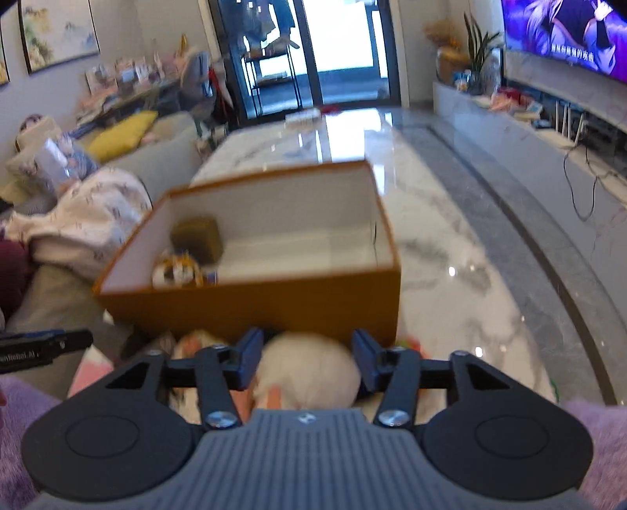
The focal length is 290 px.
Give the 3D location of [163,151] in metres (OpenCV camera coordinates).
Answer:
(-0.710, -0.548, 1.254)

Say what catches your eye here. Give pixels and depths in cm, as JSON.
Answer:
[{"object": "orange cardboard box", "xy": [274, 310], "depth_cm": 22.8}, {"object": "small brown box", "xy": [198, 235], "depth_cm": 39.3}, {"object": "white plush toy", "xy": [310, 373], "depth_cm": 20.2}, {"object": "plush red panda", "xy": [176, 271], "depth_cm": 33.8}]

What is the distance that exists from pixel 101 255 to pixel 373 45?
287.2cm

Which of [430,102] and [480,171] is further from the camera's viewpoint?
[430,102]

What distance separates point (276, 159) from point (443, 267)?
1.732ft

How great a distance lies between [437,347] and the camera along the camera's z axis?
0.266 metres

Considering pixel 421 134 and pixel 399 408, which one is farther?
pixel 421 134

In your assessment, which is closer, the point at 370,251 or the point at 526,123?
the point at 370,251

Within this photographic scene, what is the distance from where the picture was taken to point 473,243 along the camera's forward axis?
0.366 metres

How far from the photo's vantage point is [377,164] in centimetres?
59.8

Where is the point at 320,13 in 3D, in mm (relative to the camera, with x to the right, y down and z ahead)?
(117, -2371, 2051)

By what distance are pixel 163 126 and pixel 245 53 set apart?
1328mm

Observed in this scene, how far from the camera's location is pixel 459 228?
1.295ft

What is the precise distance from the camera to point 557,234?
0.871 m

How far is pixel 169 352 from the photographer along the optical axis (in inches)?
9.74

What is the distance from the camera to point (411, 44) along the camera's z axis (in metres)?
1.996

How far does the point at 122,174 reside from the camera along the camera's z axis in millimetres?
955

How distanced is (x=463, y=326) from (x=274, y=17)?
3.512 metres
